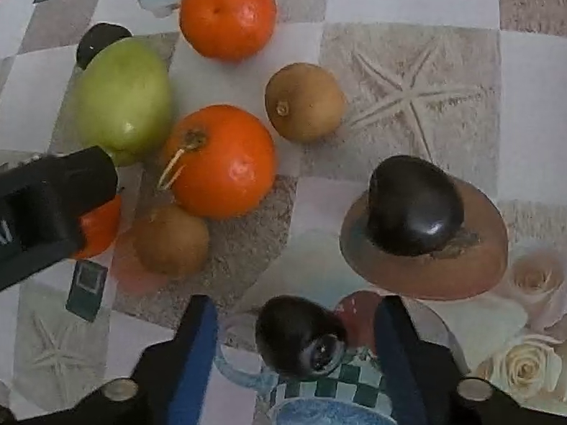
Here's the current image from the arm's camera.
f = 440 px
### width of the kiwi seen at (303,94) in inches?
1.0

